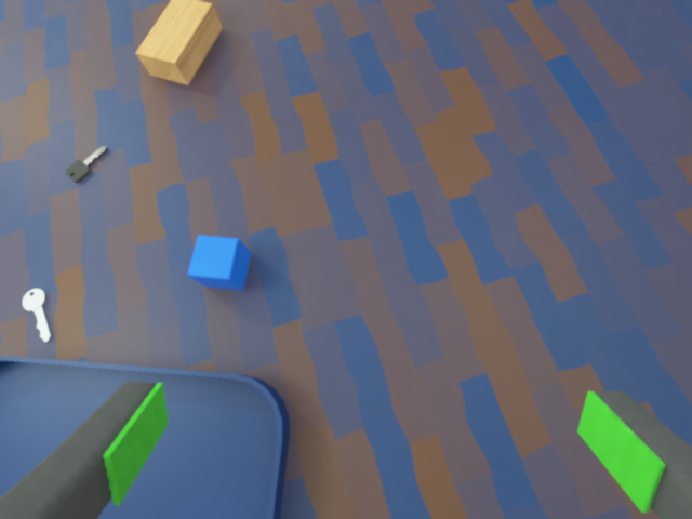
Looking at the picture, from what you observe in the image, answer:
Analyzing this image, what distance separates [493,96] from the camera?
0.37 m

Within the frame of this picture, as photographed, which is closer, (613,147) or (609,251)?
(609,251)

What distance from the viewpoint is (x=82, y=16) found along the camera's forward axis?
0.44m

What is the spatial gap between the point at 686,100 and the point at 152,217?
50.3 cm

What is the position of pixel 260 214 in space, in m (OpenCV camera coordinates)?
(-0.077, -0.040, 0.342)

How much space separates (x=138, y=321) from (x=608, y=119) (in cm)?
45.2

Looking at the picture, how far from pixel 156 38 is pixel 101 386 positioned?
1.096 feet

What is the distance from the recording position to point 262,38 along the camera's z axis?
0.41 meters

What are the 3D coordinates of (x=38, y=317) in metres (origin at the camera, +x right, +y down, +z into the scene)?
(-0.260, 0.049, 0.321)

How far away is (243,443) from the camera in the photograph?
27.7 centimetres

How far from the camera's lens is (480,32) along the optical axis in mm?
394

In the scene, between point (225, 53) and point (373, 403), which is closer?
point (373, 403)

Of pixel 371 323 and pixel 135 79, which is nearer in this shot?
pixel 371 323

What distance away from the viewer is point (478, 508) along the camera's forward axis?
0.26 metres

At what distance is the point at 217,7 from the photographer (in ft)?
1.42

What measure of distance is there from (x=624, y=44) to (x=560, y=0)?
82mm

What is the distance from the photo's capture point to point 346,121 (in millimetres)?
369
